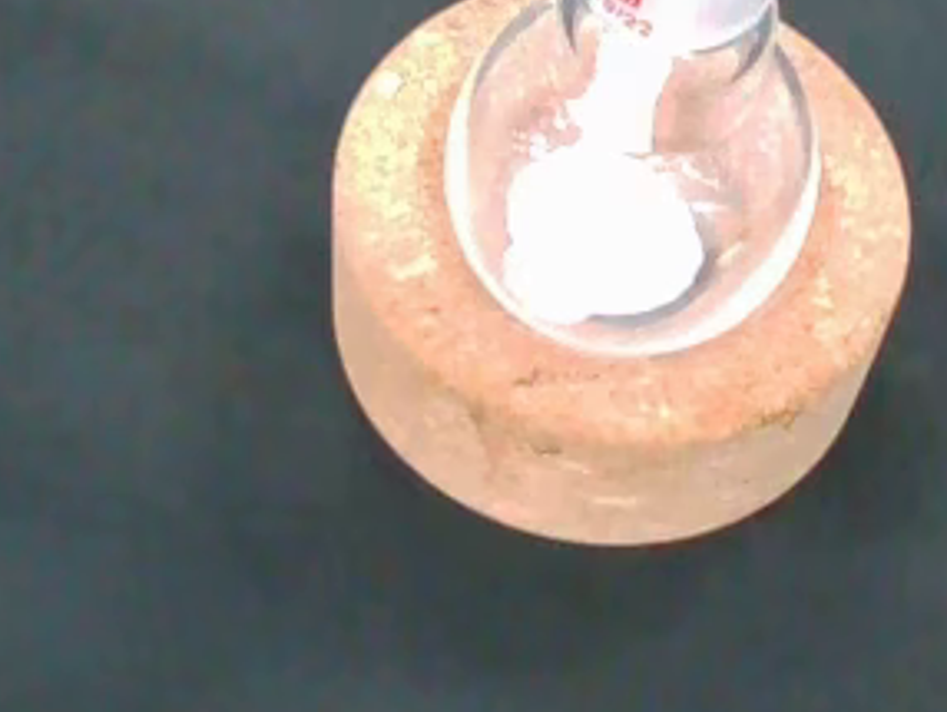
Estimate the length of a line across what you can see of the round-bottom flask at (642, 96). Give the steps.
Physical size ~ 4.4 cm
Opposite edges: (490, 49), (816, 150)
Apparent size = sqrt((816 - 490)**2 + (150 - 49)**2) = 341 px
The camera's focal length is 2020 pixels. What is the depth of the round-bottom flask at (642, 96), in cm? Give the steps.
Depth = focal length * physical size / apparent size = 2020 * 4.4 / 341 = 26.1 cm
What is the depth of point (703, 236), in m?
0.259
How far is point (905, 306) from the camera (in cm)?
30.3
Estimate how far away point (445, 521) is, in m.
0.279
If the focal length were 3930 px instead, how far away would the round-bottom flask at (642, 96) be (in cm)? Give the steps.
Depth = focal length * physical size / apparent size = 3930 * 4.4 / 341 = 50.7 cm
